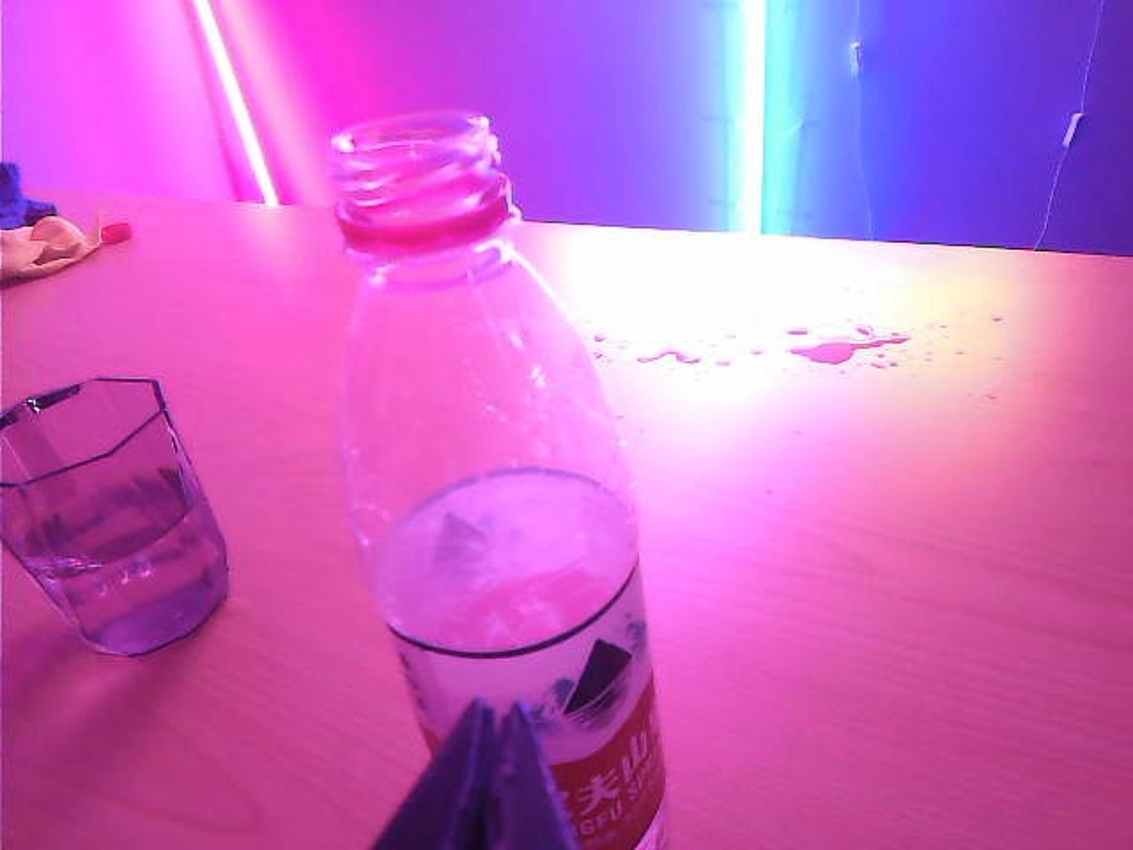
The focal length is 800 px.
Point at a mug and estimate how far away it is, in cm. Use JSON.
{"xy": [112, 514], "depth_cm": 31.7}
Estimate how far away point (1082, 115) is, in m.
1.492
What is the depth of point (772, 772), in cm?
27.5
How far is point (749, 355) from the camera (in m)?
0.518
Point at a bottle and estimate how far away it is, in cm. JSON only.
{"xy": [487, 514], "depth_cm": 16.6}
